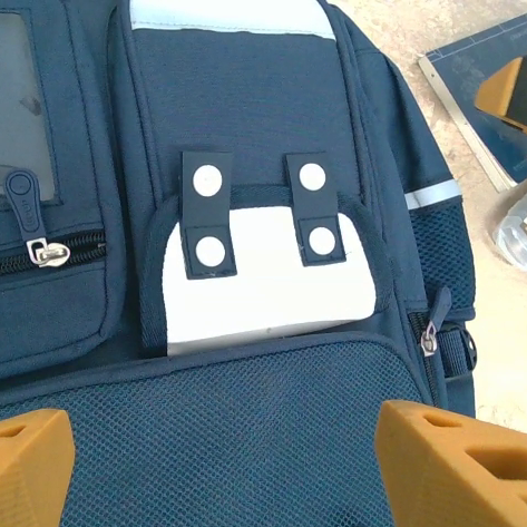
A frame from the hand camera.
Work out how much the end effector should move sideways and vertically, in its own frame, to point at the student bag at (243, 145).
1.1 cm right, 3.1 cm up
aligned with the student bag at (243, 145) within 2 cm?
No
